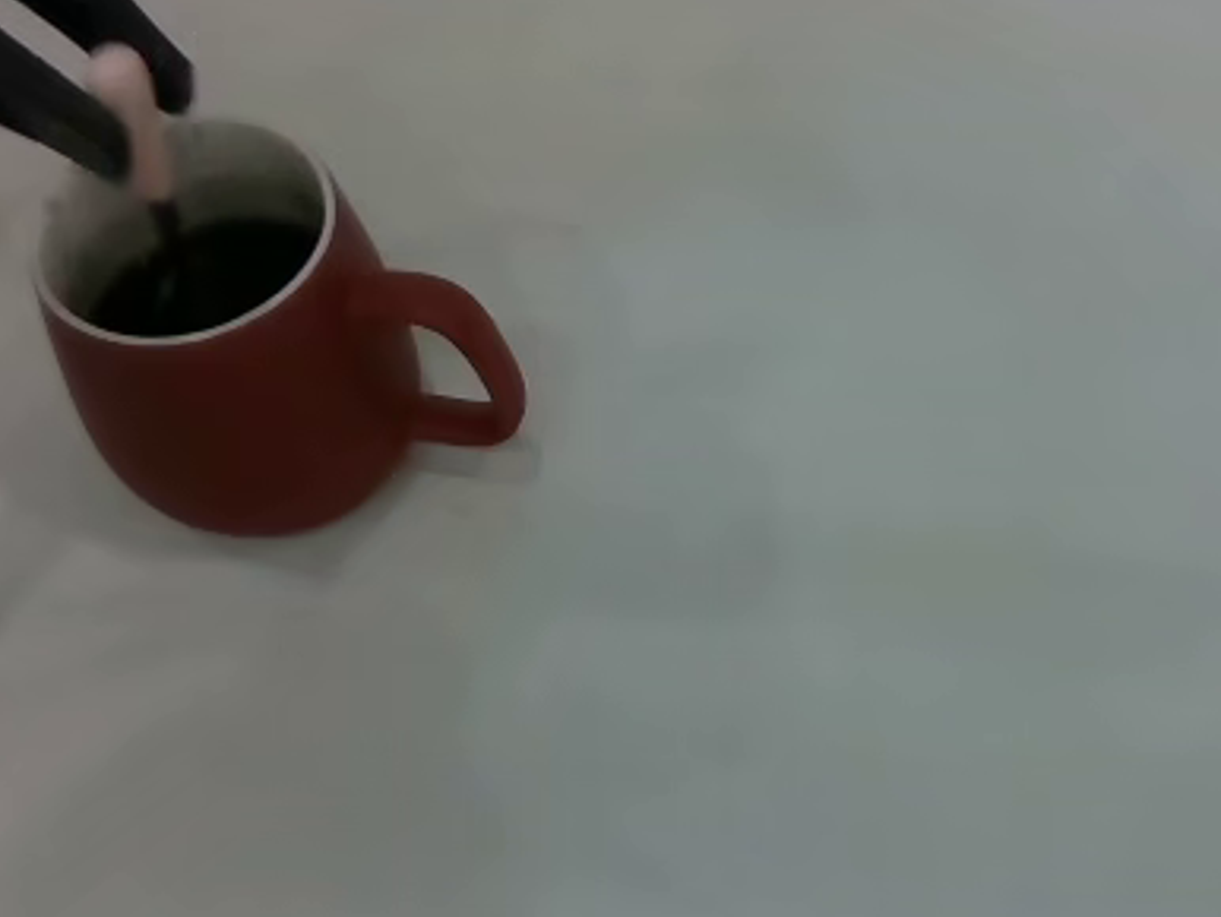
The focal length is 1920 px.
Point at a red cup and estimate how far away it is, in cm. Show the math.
Position in the image: (260, 425)
Edge pixels: (79, 413), (382, 262)
Size in pixels = √((382 − 79)² + (413 − 262)²) = 339 px
Actual size ≈ 9.5 cm
Depth = focal length × actual size ÷ size in pixels = 1920 × 9.5 ÷ 339 = 53.8 cm
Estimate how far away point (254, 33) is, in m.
0.68
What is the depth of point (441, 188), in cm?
64.6
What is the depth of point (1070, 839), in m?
0.53
